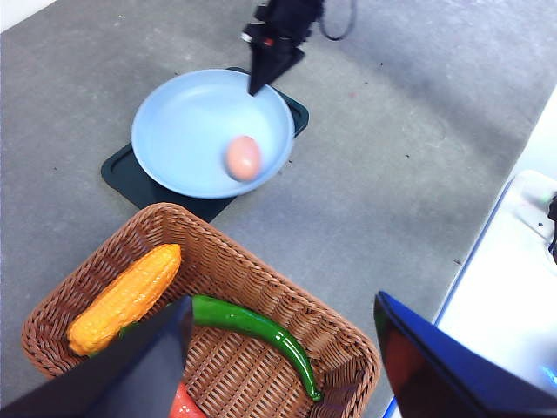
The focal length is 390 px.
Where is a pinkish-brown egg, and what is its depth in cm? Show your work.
Position in the image: (244, 157)
Edge pixels: (224, 158), (261, 158)
Apparent size = 261 − 224 = 37 px
Physical size ≈ 4.9 cm
Distance = focal length × physical size ÷ apparent size = 390 × 4.9 ÷ 37 = 51.6 cm
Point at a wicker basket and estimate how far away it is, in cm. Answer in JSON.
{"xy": [262, 279], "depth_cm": 41.0}
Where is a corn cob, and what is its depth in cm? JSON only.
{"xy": [126, 297], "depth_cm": 39.4}
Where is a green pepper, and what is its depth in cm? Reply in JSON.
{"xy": [262, 331], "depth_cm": 40.2}
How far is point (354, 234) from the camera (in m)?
0.504
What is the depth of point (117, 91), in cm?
61.5
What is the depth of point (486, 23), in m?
0.738
